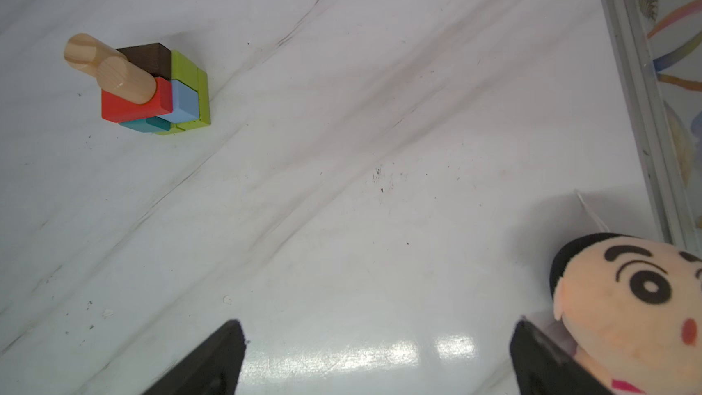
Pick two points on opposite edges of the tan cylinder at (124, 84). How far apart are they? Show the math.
Real size ≈ 2.9 cm
Endpoints: (119, 96), (133, 64)
Size in pixels = √((133 - 119)² + (96 - 64)²) = 35 px
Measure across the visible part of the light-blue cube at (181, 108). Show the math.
Real size ≈ 3.8 cm
Endpoints: (177, 123), (188, 87)
Size in pixels = √((188 - 177)² + (123 - 87)²) = 38 px
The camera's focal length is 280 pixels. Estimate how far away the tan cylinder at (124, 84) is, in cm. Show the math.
Depth = focal length × real size / size in pixels = 280 × 2.9 / 35 = 23.2 cm
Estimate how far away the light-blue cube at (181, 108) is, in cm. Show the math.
Depth = focal length × real size / size in pixels = 280 × 3.8 / 38 = 28.0 cm
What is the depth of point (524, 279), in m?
0.275
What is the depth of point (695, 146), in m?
0.293
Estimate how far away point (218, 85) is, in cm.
32.2
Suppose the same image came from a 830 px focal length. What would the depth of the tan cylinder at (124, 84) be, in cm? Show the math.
Depth = focal length × real size / size in pixels = 830 × 2.9 / 35 = 68.8 cm
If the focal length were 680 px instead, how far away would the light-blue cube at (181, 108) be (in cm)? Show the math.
Depth = focal length × real size / size in pixels = 680 × 3.8 / 38 = 68.0 cm
